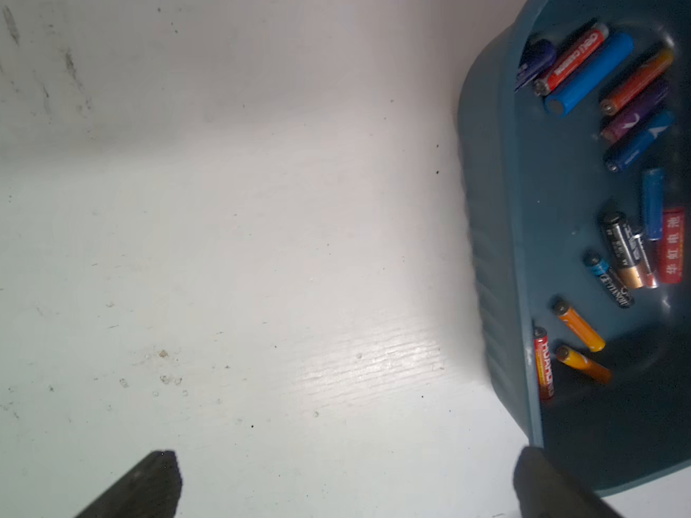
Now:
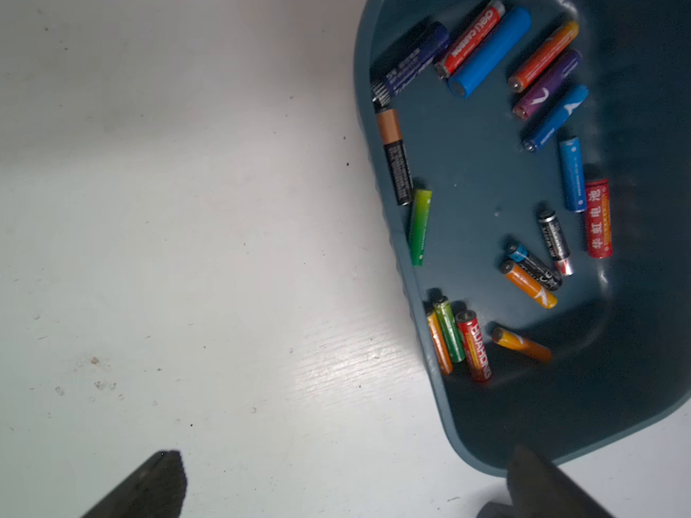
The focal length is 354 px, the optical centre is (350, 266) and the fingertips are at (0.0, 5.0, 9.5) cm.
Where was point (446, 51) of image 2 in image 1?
[549, 69]
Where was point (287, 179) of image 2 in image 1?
[377, 182]
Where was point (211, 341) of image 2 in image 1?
[282, 342]
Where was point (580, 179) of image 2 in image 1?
[658, 206]
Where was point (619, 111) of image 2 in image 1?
out of view
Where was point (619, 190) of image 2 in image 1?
out of view
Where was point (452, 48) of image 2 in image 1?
[555, 66]
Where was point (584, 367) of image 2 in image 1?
[644, 391]
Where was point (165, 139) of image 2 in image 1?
[264, 132]
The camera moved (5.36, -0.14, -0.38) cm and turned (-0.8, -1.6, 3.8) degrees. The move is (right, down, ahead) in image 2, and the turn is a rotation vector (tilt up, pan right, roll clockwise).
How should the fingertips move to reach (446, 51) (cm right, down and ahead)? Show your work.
Same point in image 1: (549, 69)
Lens distortion: small
Corrected for the turn = (549, 69) rotated by (0.8, 1.6, -3.8) degrees = (550, 46)
Shift in x = 550 - 446 = 104 px
Pixels from centre = 550 - 350 = 200 px
Depth = (focal length · move right - pixels from centre · move ahead) / shift = (354 · 5.36 - 200 · (-0.38)) / 104 = (1897.44 - (-76)) / 104 = 1973.44 / 104 = 19.0 cm
Right of the camera ≈ 5.1 cm
Down from the camera ≈ -10.8 cm
From the fingertips = (right, down, depth) - fingertips = (5.1, -10.8, 19.0) - (0.0, 5.0, 9.5) = (5.1, -15.8, 9.5) cm
Between the fingers? no
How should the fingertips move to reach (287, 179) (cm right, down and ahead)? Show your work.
Same point in image 1: (377, 182)
Lens distortion: small
Corrected for the turn = (377, 182) rotated by (0.8, 1.6, -3.8) degrees = (381, 175)
Shift in x = 381 - 287 = 94 px
Pixels from centre = 381 - 350 = 31 px
Depth = (focal length · move right - pixels from centre · move ahead) / shift = (354 · 5.36 - 31 · (-0.38)) / 94 = (1897.44 - (-11.78)) / 94 = 1909.22 / 94 = 20.3 cm
Right of the camera ≈ -3.7 cm
Down from the camera ≈ -4.6 cm
From the fingertips = (right, down, depth) - fingertips = (-3.7, -4.6, 20.3) - (0.0, 5.0, 9.5) = (-3.7, -9.6, 10.8) cm
Between the fingers? no
